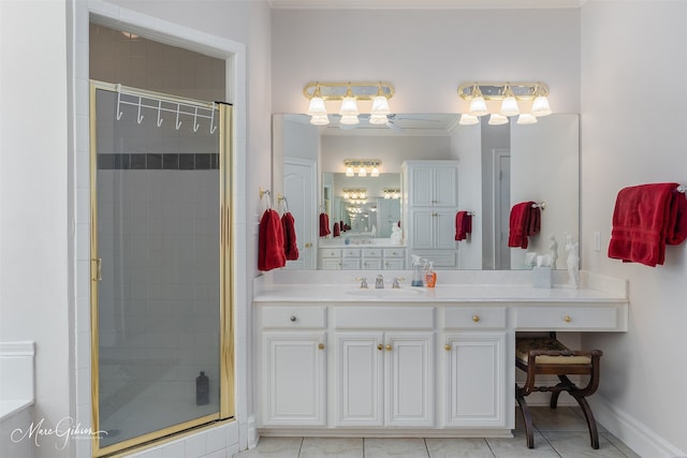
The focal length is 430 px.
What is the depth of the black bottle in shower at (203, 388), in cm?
233.2
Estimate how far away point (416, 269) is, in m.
2.90
